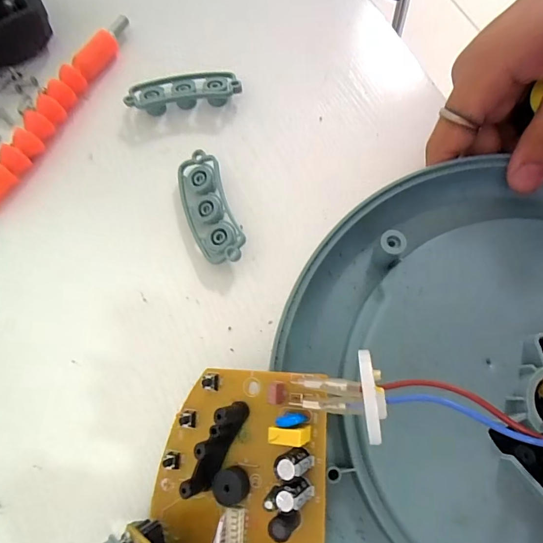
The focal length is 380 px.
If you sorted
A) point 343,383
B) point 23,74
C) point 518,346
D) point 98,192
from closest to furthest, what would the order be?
1. point 343,383
2. point 518,346
3. point 98,192
4. point 23,74

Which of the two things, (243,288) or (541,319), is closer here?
(541,319)

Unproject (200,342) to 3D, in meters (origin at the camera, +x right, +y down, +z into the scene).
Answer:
(-0.038, 0.038, 0.205)

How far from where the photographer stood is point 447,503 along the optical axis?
148 mm

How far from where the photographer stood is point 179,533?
0.528 ft

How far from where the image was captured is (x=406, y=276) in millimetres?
181

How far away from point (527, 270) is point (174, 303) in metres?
0.182

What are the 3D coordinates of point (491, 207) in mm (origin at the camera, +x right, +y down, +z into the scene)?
(121, -35, 208)

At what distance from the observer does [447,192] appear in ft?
0.669

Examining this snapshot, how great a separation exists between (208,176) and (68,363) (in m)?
0.128

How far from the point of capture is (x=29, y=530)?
0.173 meters

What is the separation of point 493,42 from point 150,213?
194 mm

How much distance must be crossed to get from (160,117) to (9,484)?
0.222 meters

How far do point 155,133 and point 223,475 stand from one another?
8.18 inches

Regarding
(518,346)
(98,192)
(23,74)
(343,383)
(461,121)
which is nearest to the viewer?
(343,383)

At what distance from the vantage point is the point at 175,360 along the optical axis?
0.662ft

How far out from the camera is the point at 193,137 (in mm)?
254

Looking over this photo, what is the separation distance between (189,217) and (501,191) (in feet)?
0.569

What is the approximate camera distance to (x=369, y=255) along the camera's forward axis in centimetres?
19.8

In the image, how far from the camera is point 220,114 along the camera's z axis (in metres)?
0.262

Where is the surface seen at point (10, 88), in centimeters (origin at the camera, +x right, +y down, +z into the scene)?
(-16.7, -11.6, 26.6)

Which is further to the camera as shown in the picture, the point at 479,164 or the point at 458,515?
the point at 479,164

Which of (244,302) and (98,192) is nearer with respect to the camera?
(244,302)
